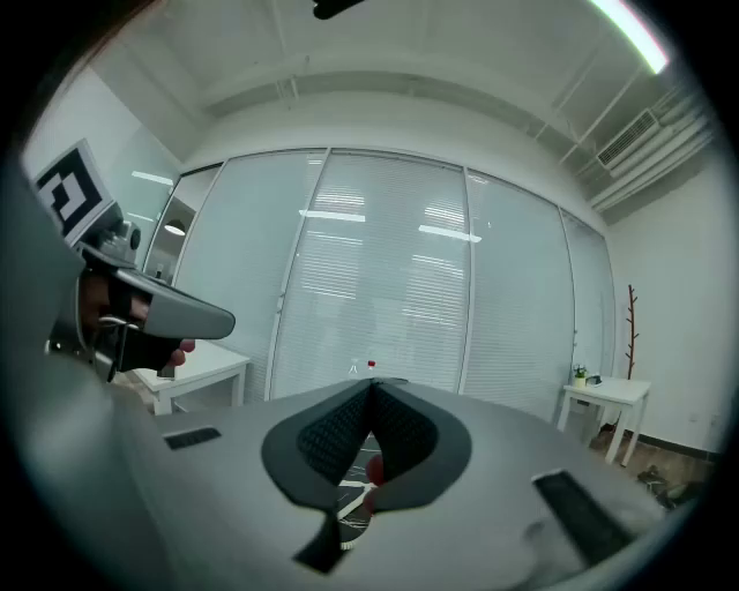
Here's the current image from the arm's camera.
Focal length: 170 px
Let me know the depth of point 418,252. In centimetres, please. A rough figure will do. About 99 centimetres from the camera.
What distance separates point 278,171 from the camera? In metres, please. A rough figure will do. Maybe 1.10 metres.
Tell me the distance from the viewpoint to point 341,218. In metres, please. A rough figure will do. That's 1.04 metres.
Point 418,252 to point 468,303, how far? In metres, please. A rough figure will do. Estimated: 0.42 metres.
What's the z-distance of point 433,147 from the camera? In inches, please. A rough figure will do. 45 inches from the camera.
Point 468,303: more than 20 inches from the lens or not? yes
